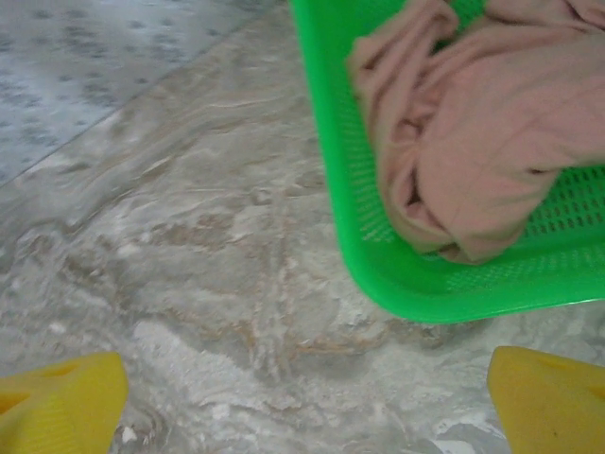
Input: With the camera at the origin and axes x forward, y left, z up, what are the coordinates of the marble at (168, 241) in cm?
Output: (44.7, 16.4, -1.7)
